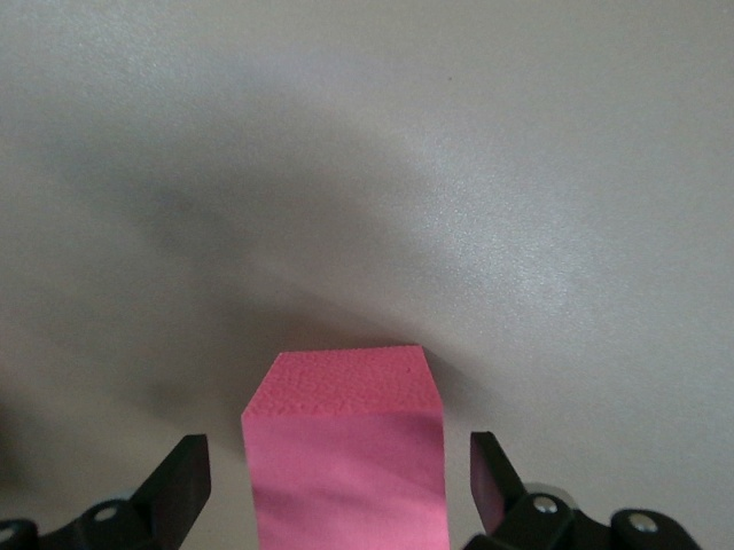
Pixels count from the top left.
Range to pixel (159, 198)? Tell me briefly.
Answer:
About 0.174 meters.
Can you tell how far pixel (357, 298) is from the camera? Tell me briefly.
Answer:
Maybe 0.179 meters.
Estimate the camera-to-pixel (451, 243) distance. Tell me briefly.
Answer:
Roughly 0.175 meters from the viewpoint.
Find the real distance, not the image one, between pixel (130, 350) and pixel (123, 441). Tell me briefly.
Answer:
It's about 0.042 meters.
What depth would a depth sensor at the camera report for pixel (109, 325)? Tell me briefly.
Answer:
I'd say 0.183 meters.
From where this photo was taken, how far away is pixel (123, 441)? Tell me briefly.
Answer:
Around 0.191 meters.
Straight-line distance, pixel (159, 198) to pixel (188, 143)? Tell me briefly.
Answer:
Straight line: 0.025 meters.
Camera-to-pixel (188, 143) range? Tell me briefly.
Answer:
Somewhere near 0.171 meters.
